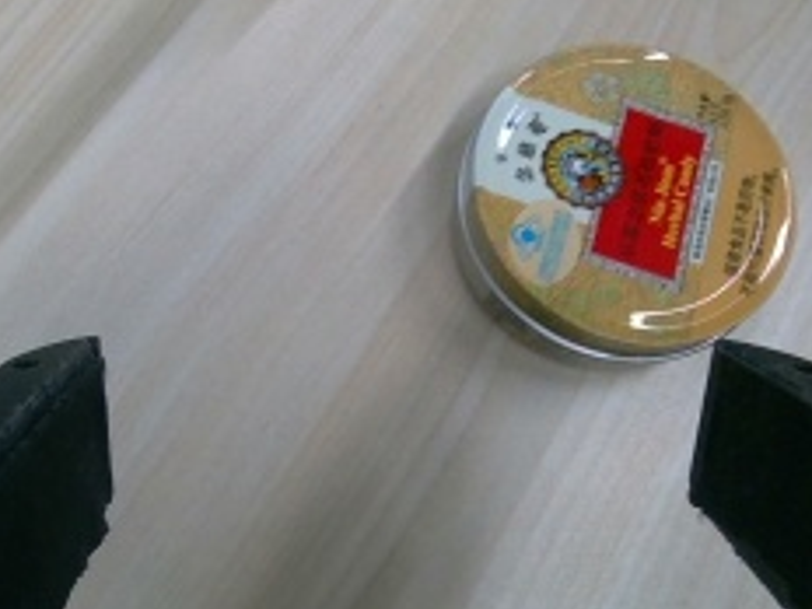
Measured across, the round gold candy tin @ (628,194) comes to 7.0 centimeters.
